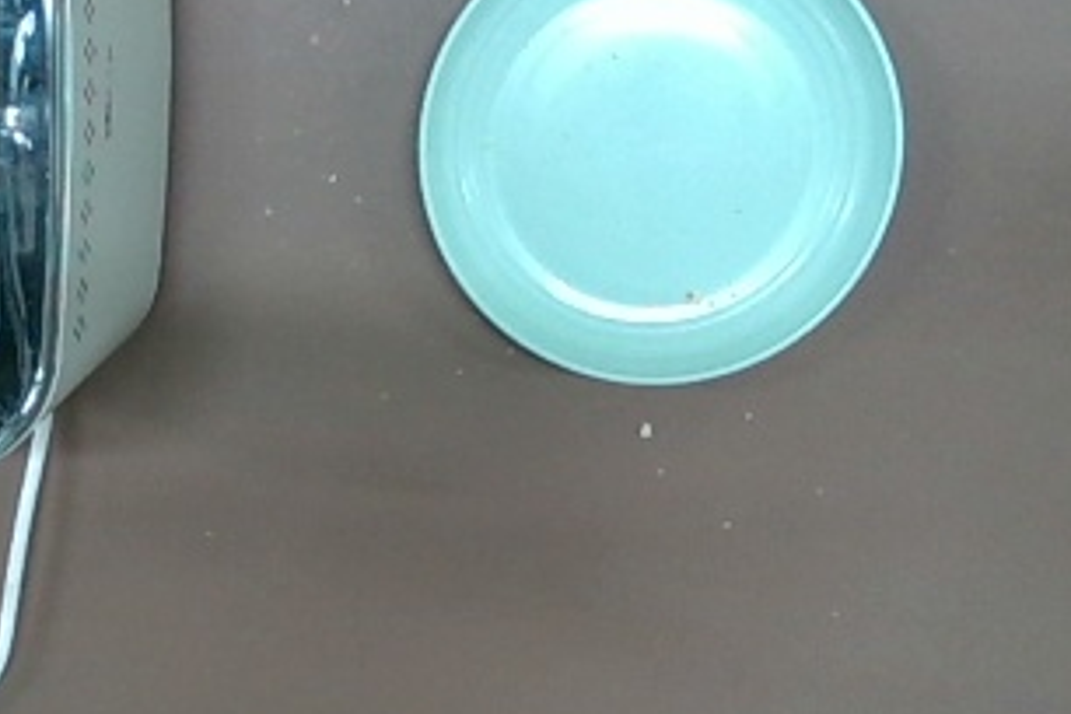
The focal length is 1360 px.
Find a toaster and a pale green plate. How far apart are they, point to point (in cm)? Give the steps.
Toaster: at (78, 36), depth ~ 42.1 cm
Pale green plate: at (663, 134), depth ~ 57.4 cm
Difference in the image plane ~ 21.3 cm
Depth difference = 57.4 - 42.1 = 15.3 cm
Distance = sqrt(difference in the image plane**2 + depth difference**2) = sqrt(21.3**2 + 15.3**2) = 26.2 cm
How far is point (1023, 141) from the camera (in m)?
0.58
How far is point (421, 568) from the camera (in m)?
0.62
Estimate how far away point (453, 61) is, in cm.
55.9
